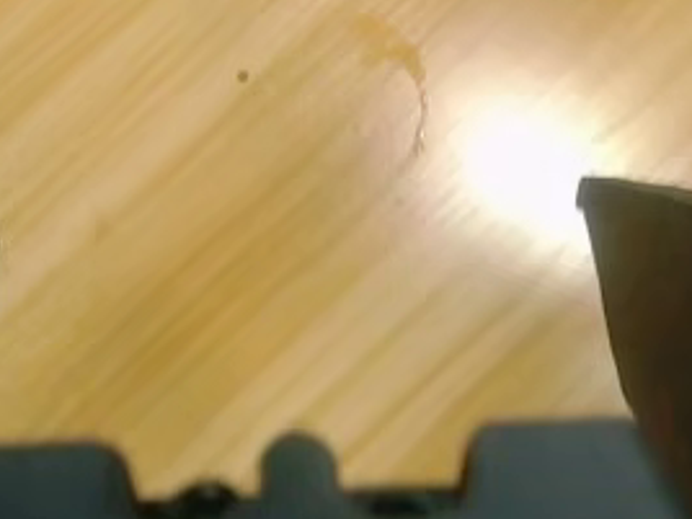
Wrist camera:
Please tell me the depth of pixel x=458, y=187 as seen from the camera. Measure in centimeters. 27.3 cm
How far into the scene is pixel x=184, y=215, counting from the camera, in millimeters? 259 mm
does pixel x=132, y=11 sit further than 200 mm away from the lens yes
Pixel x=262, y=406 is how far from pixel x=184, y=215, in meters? 0.071 m
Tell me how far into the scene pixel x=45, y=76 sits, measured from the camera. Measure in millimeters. 253 mm
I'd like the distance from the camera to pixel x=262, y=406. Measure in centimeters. 26.2 cm
